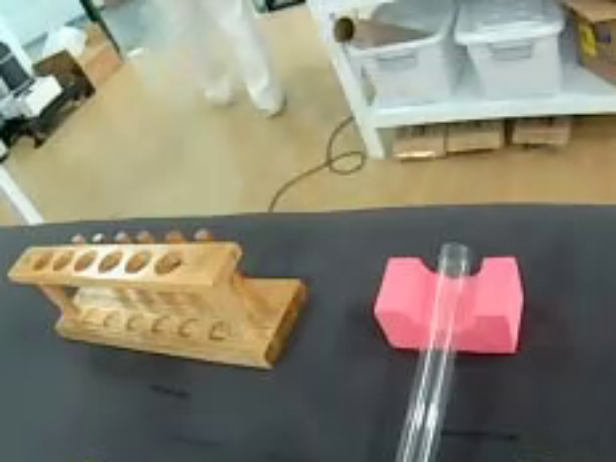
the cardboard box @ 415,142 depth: 179.6 cm
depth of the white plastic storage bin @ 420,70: 157.3 cm
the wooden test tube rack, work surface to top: 8.6 cm
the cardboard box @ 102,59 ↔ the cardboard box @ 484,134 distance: 338.2 cm
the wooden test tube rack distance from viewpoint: 48.5 cm
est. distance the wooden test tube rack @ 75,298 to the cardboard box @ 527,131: 146.7 cm
